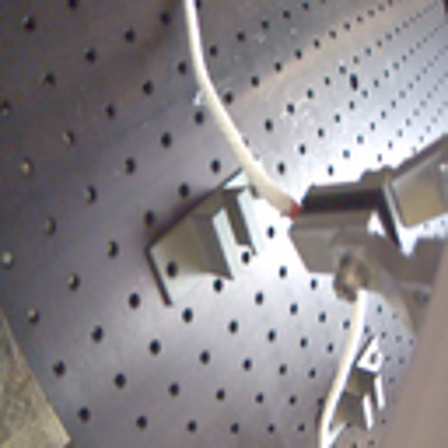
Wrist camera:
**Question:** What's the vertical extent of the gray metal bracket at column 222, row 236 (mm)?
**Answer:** 30

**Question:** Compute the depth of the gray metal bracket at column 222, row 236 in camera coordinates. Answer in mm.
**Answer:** 198

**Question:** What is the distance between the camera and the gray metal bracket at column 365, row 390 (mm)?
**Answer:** 310

